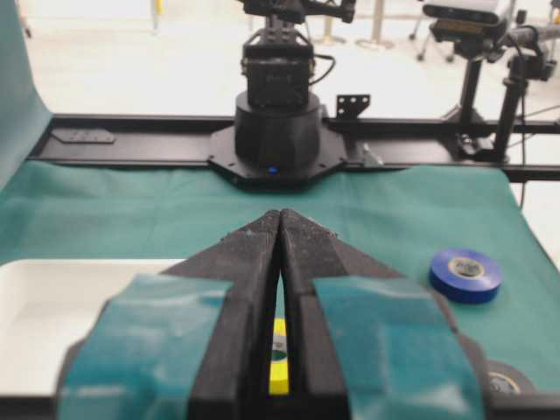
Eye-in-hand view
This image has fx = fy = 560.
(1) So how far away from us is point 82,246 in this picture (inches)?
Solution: 26.1 inches
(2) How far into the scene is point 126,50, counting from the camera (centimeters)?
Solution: 375.6 centimeters
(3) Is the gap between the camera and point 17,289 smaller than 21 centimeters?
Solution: yep
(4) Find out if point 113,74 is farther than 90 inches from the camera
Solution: yep
